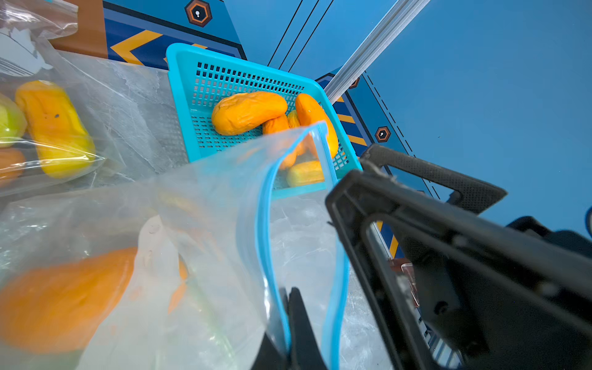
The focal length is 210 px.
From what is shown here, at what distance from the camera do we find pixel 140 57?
40.3 centimetres

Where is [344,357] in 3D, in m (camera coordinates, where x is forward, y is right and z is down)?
(0.369, 0.098, 0.294)

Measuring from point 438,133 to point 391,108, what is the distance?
141 millimetres

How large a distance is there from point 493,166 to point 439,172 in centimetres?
47.7

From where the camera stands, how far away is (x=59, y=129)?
25.1 centimetres

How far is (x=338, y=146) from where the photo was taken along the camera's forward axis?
459 mm

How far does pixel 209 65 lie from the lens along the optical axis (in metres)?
0.36

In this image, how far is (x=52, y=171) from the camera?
0.807ft

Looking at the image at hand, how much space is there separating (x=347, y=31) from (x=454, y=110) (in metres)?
0.32

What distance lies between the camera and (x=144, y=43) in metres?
0.38

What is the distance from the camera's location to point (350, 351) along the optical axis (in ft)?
1.25

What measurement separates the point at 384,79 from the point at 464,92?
19.8 cm

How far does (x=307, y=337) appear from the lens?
66 mm

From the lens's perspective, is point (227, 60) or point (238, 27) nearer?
point (227, 60)

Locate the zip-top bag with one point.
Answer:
(204, 224)

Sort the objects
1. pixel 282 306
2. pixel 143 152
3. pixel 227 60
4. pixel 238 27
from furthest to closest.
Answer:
pixel 238 27
pixel 227 60
pixel 143 152
pixel 282 306

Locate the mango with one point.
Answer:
(60, 298)

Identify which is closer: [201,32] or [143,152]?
[143,152]

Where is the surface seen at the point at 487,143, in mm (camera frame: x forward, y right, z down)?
(452, 433, -77)
